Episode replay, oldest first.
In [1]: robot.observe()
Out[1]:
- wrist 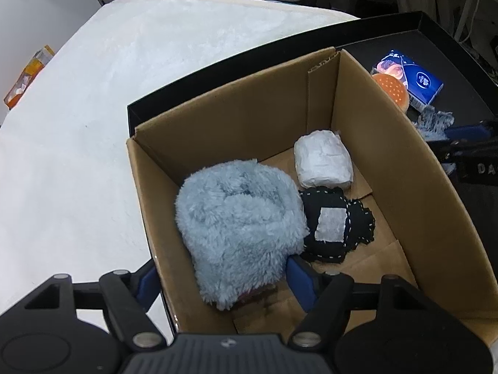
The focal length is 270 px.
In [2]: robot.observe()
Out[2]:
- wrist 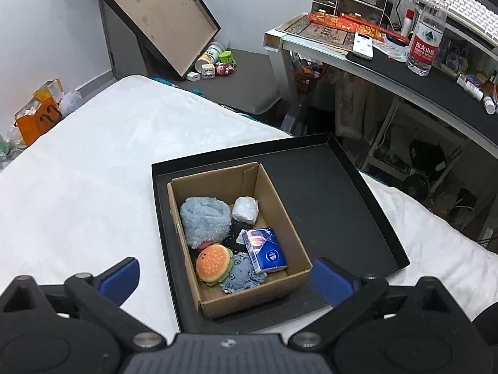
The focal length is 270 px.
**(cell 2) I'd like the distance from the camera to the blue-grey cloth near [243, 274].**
approx. 40.3 centimetres

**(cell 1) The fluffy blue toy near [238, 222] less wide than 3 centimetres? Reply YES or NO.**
NO

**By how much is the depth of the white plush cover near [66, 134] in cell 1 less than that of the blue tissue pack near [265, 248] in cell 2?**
7.0 centimetres

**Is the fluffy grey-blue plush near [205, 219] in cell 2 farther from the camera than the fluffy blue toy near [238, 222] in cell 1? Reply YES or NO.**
YES

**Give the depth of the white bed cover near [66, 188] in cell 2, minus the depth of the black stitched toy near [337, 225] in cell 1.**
36.3 centimetres

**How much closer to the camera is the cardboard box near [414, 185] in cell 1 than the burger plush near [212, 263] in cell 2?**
25.5 centimetres

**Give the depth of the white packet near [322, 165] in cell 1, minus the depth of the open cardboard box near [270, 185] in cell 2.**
-23.4 centimetres

